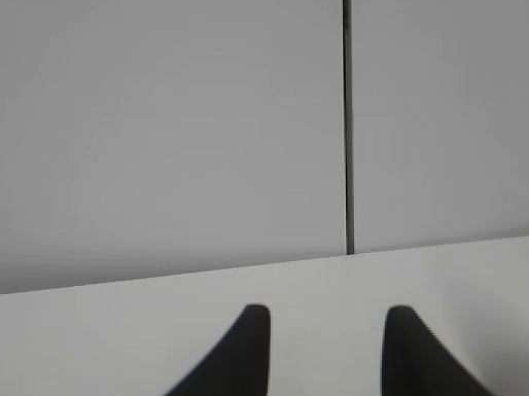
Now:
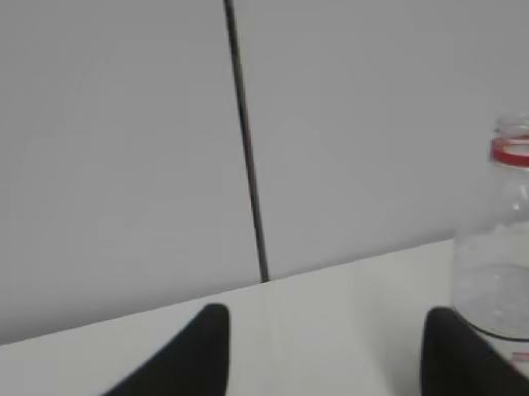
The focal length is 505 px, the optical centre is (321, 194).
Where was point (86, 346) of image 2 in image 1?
[181, 295]
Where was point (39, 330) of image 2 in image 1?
[137, 276]
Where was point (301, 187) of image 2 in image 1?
[393, 165]
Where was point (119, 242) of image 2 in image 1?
[216, 201]
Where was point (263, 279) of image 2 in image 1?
[348, 251]
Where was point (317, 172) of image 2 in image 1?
[412, 151]
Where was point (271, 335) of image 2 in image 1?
[355, 308]
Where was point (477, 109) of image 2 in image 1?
out of view
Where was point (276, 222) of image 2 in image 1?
[365, 198]
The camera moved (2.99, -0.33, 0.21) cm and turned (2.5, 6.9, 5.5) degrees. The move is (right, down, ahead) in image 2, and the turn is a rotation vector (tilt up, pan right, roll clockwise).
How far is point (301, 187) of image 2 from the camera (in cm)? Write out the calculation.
In image 1: (393, 165)
Lens distortion: small
With the camera's turn undone = (393, 165) rotated by (-2.5, -6.9, -5.5) degrees = (330, 183)
Shift in x = 330 - 301 = 29 px
Pixels from centre = 330 - 321 = 9 px
Depth = (focal length × move right - pixels from centre × move ahead) / shift = (505 × 2.99 - 9 × 0.21) / 29 = (1509.95 - 1.89) / 29 = 1508.06 / 29 = 52.0 cm
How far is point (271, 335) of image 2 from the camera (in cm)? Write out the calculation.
In image 1: (355, 308)
Lens distortion: small
With the camera's turn undone = (355, 308) rotated by (-2.5, -6.9, -5.5) degrees = (306, 330)
Shift in x = 306 - 271 = 35 px
Pixels from centre = 306 - 321 = -15 px
Depth = (focal length × move right - pixels from centre × move ahead) / shift = (505 × 2.99 - (-15) × 0.21) / 35 = (1509.95 - (-3.15)) / 35 = 1513.1 / 35 = 43.2 cm
